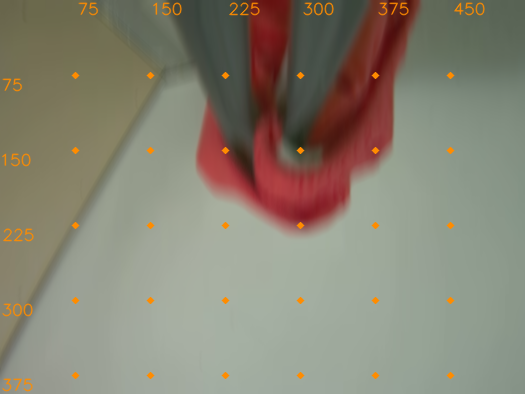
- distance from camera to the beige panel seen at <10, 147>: 82 centimeters
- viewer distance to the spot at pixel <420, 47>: 37 centimeters
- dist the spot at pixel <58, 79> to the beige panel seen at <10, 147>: 27 centimeters
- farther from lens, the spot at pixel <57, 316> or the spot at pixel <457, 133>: the spot at pixel <57, 316>
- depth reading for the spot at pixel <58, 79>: 89 centimeters
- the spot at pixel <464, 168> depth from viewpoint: 43 centimeters
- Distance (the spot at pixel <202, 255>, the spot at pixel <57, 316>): 65 centimeters
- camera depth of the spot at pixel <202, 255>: 68 centimeters
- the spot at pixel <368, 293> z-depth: 45 centimeters
